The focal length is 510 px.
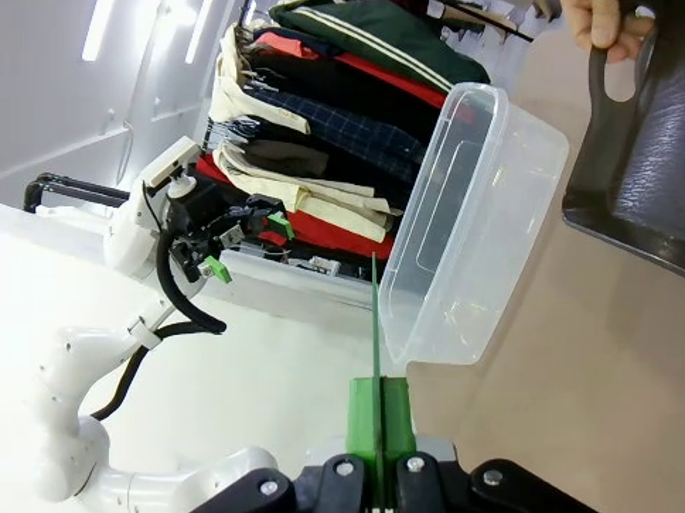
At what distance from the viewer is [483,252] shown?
515mm

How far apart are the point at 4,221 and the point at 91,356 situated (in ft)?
4.76

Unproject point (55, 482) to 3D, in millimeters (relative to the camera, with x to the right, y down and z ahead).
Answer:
(-467, 359, 677)

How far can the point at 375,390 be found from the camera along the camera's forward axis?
149mm

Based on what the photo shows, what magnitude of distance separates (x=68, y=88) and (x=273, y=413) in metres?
2.35

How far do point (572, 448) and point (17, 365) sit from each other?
212.8 cm

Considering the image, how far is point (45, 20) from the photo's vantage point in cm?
224.9

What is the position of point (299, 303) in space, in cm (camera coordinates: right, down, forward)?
(-17.1, 18.3, 200.5)

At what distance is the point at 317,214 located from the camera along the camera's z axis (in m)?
1.83

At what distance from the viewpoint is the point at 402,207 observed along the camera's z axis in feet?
6.13

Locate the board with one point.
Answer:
[375,320]

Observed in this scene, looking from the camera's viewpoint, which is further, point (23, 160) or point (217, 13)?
point (217, 13)

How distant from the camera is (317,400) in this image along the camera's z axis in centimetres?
194.4

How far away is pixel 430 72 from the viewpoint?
59.06 inches

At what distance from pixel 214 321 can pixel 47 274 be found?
53.85 inches

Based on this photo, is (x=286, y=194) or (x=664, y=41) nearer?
(x=664, y=41)

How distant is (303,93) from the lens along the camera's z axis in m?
1.62

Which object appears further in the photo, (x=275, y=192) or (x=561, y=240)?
(x=275, y=192)
